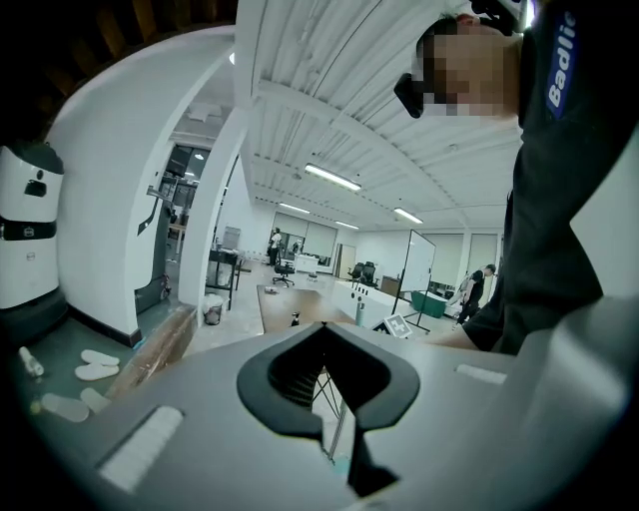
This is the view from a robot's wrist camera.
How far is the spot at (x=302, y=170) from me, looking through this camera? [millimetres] 3010 mm
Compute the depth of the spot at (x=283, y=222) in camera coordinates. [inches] 213.9 in
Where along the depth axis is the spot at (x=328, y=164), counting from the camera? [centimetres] 279.5 cm
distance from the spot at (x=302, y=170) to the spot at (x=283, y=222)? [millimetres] 2706 mm
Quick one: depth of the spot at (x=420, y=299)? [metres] 3.787 m
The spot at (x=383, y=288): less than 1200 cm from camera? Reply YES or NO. YES
